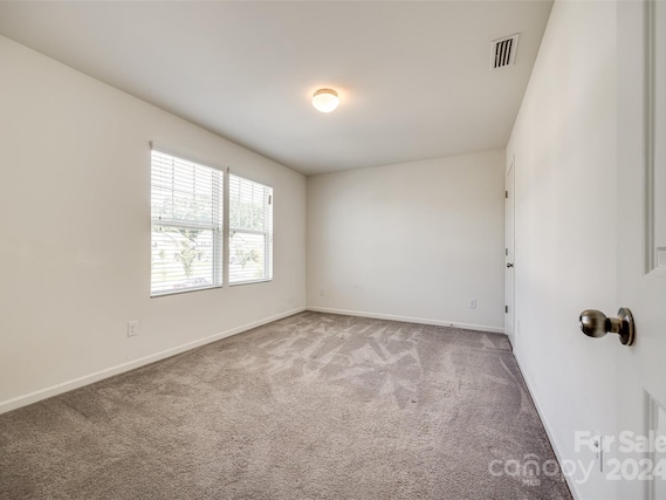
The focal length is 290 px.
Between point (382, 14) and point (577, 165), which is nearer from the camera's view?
point (577, 165)

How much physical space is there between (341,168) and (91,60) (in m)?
3.37

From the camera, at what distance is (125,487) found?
1323 millimetres

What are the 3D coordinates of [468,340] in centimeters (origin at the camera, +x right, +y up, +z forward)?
(164, -110, 365)

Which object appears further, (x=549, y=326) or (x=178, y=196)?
(x=178, y=196)

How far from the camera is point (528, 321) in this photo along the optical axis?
2.48 meters

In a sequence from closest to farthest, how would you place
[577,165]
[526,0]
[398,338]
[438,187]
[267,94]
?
1. [577,165]
2. [526,0]
3. [267,94]
4. [398,338]
5. [438,187]

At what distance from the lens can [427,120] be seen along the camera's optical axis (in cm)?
314

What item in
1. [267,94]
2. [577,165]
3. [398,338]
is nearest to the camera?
[577,165]

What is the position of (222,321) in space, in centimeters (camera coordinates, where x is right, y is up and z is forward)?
(-135, -87, 354)

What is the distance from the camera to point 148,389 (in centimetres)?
223

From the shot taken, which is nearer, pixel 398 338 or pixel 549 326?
pixel 549 326

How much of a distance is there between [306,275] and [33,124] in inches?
156

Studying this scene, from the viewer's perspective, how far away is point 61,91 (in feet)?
7.04

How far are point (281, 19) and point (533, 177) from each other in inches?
81.4

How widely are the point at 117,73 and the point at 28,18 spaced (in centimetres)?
57

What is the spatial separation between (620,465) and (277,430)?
5.25 ft

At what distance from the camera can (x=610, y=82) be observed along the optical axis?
1019mm

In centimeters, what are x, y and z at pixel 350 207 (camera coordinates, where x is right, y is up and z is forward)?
(28, 71, 498)

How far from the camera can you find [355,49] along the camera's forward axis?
2.06 meters

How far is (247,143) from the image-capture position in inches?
148

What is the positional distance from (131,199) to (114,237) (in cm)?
38

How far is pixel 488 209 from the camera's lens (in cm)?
409
